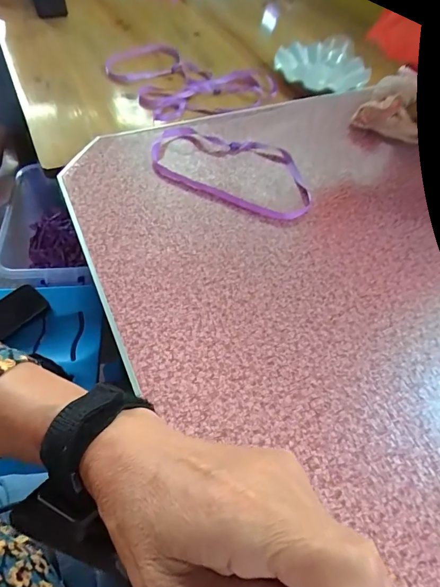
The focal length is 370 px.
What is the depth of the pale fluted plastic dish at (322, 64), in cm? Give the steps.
Edge pixels: (275, 71), (360, 57)
True span ~ 15.5 cm
Span in pixels = sqrt((360 - 275)**2 + (71 - 57)**2) = 86 px
Distance = focal length * true span / span in pixels = 370 * 15.5 / 86 = 66.7 cm
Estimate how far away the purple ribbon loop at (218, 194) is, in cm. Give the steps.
Edge pixels: (152, 145), (311, 198)
True span ~ 21.9 cm
Span in pixels = sqrt((311 - 152)**2 + (198 - 145)**2) = 168 px
Distance = focal length * true span / span in pixels = 370 * 21.9 / 168 = 48.2 cm
